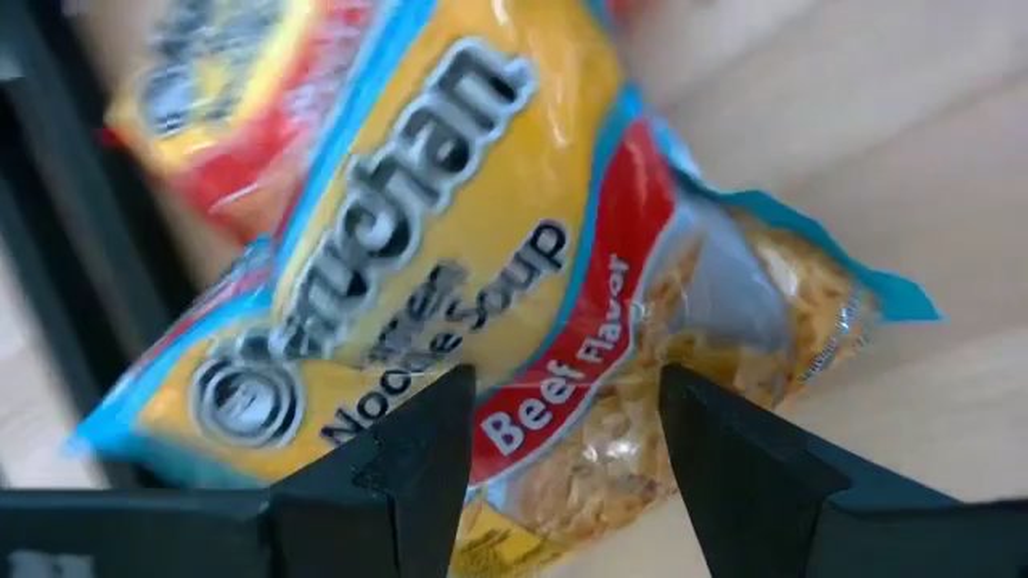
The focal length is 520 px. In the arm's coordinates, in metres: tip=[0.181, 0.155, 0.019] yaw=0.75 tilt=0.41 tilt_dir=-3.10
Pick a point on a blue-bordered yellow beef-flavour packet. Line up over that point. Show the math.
Blue-bordered yellow beef-flavour packet: at (498, 241)
Going straight down, the gripper lands at: (566, 385)
Gap right in the picture ≈ -0.006 m
Gap up in the picture ≈ 0.030 m
Picture right, in the arm's axes = (cos(yaw), sin(yaw)) = (cos(0.75), sin(0.75)) = (0.732, 0.682)
Picture up, in the arm's axes = (-sin(yaw), cos(yaw)) = (-0.682, 0.732)
Move = gap right × picture right + gap up × picture up = -0.006 × (0.732, 0.682) + 0.030 × (-0.682, 0.732) = (-0.025, 0.018) m
Target = tip + move = (0.181, 0.155) + (-0.025, 0.018) = (0.156, 0.173) m
Distance to move = √((-0.025)² + 0.018²) = 0.031 m
Lined up before the move (within 0.02 m)? 0.031 ≥ 0.02, so no
